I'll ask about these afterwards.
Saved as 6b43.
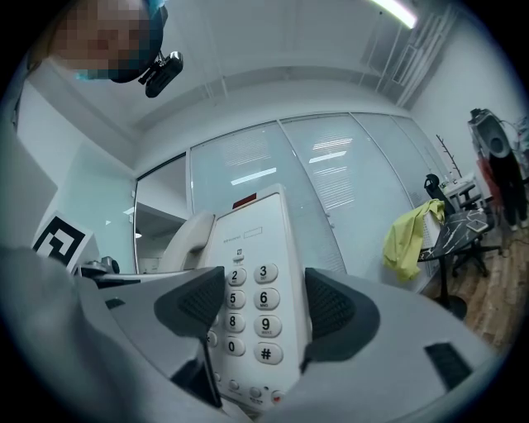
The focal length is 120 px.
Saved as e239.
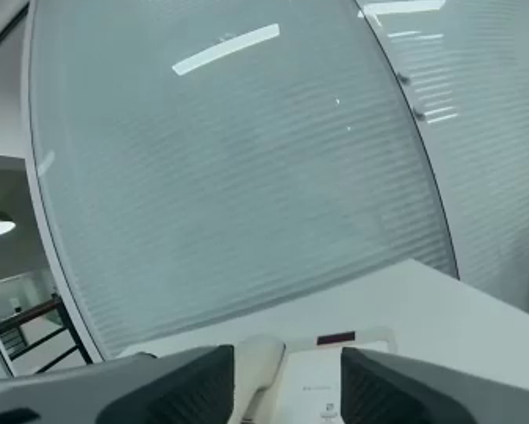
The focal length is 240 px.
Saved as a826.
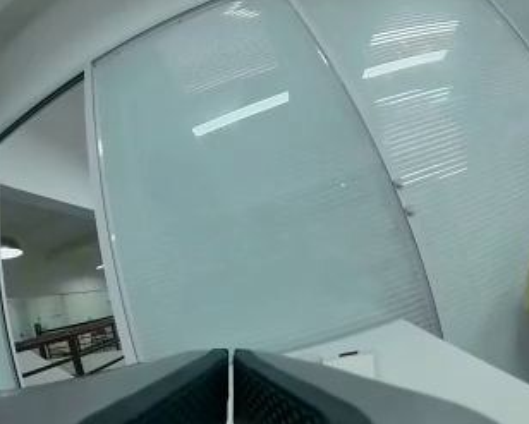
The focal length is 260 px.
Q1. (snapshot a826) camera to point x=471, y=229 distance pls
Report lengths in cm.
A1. Approximately 78.0 cm

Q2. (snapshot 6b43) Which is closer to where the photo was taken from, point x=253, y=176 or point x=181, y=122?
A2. Point x=253, y=176

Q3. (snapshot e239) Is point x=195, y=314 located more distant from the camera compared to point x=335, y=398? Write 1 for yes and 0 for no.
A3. 1

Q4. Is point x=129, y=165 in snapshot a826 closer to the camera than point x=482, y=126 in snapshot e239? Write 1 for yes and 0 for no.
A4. 0

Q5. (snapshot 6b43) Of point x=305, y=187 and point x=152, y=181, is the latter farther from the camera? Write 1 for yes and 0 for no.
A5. 1

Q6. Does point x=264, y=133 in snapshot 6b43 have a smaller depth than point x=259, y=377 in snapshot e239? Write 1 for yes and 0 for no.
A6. 0

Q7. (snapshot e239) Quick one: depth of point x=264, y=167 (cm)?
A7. Approximately 54.4 cm

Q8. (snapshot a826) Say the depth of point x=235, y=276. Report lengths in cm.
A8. Approximately 85.3 cm

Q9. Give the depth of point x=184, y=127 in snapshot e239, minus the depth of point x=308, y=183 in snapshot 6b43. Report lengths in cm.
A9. -46.3 cm

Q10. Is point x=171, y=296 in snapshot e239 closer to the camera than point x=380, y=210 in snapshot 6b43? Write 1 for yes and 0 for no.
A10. 1

